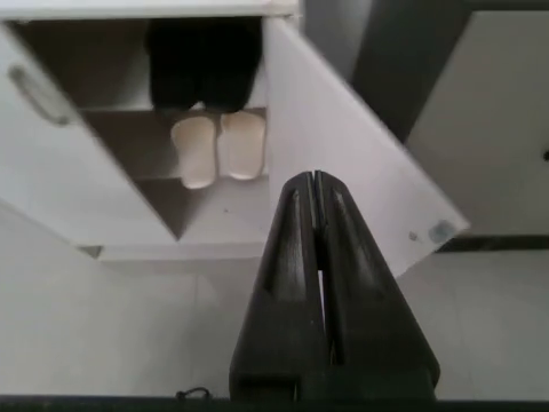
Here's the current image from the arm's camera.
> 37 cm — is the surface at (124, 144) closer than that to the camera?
no
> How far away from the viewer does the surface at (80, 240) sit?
around 95.7 cm
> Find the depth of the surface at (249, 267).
around 101.6 cm
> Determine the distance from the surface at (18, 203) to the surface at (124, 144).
around 23.1 cm
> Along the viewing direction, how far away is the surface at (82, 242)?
around 96.6 cm
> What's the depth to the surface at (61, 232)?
around 89.1 cm
